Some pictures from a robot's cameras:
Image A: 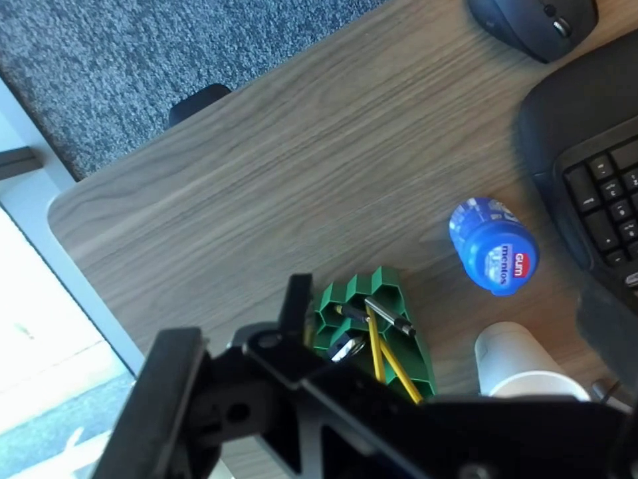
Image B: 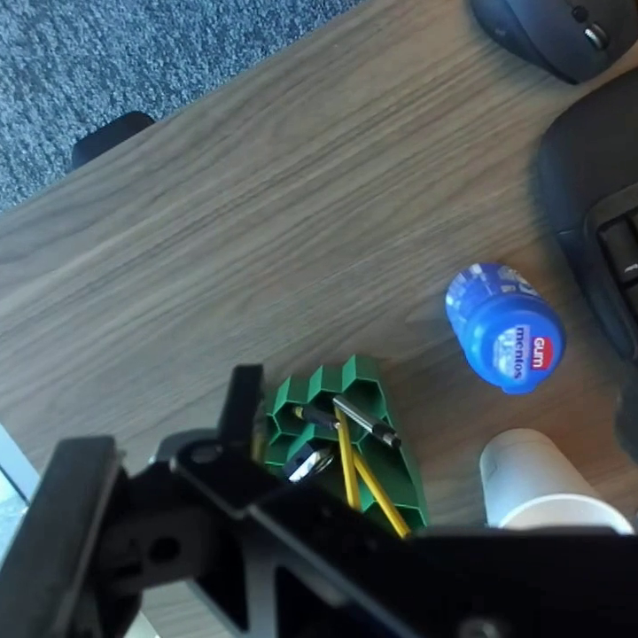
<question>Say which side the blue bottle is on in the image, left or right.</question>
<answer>Right.</answer>
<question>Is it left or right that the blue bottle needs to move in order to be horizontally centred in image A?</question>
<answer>Left.</answer>
